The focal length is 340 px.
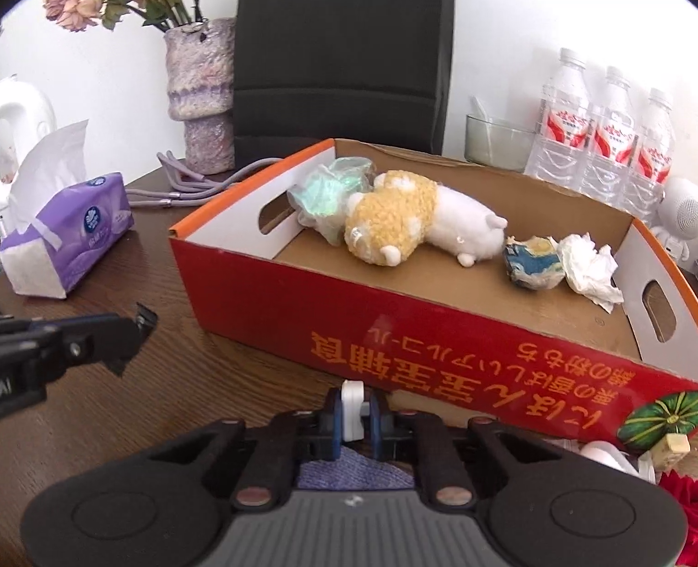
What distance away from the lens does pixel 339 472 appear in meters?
0.122

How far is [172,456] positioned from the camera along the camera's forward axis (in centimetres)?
6.6

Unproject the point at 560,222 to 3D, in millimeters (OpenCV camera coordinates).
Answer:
(205, -64, 283)

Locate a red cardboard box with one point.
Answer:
(309,315)

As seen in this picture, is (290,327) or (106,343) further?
(290,327)

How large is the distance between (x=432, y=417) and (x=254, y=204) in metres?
0.192

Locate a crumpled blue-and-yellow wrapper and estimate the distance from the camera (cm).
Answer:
(533,260), 25.0 cm

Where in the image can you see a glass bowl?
(496, 139)

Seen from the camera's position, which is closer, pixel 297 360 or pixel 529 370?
pixel 529 370

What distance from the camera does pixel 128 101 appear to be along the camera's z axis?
542mm

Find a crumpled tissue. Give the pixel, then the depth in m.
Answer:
(590,265), 0.242 m

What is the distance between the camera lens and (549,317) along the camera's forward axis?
0.225 metres

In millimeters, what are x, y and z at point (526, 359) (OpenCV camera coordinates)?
(72, 30, 123)

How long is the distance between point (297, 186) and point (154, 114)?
0.513 m

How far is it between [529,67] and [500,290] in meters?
0.303

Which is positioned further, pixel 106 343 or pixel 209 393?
pixel 209 393

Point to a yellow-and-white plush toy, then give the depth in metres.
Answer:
(400,224), 0.241 metres

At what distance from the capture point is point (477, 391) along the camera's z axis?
145mm

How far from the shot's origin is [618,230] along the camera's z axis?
25.9cm

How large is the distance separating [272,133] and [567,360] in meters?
0.391

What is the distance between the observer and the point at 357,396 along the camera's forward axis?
121 millimetres

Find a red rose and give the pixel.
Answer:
(693,508)

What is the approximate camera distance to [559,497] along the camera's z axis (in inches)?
1.77
